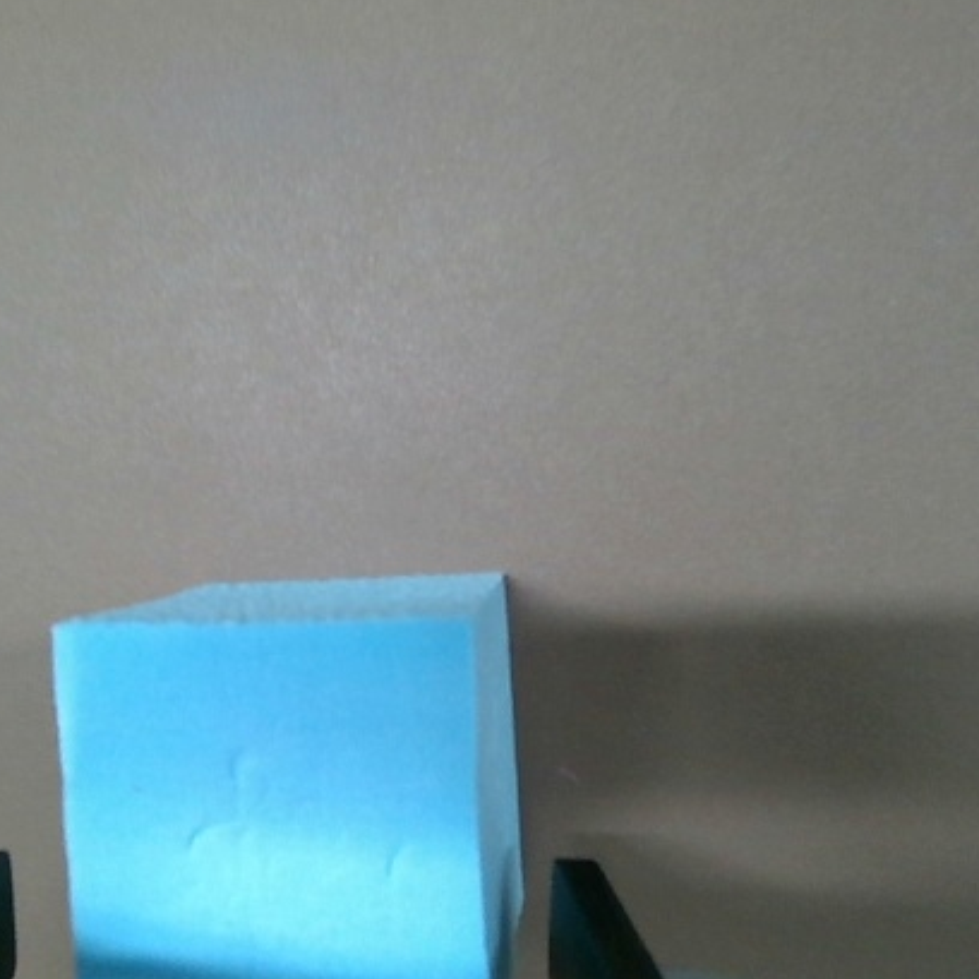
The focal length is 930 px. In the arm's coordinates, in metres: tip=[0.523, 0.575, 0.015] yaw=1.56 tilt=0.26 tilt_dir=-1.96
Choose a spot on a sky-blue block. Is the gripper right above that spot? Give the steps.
Sky-blue block: at (289, 752)
Going straight down, the gripper lands at: (290, 879)
Gap right in the picture ≈ 0.016 m
Gap up in the picture ≈ 0.035 m
Picture right, in the arm's axes = (cos(yaw), sin(yaw)) = (cos(1.56), sin(1.56)) = (0.011, 1.000)
Picture up, in the arm's axes = (-sin(yaw), cos(yaw)) = (-1.000, 0.011)
Move = gap right × picture right + gap up × picture up = 0.016 × (0.011, 1.000) + 0.035 × (-1.000, 0.011) = (-0.035, 0.016) m
New position = tip + move = (0.523, 0.575) + (-0.035, 0.016) = (0.488, 0.591) m
Length of the move = √((-0.035)² + 0.016²) = 0.038 m
Lined up (within 0.02 m)? 0.038 ≥ 0.02, so no
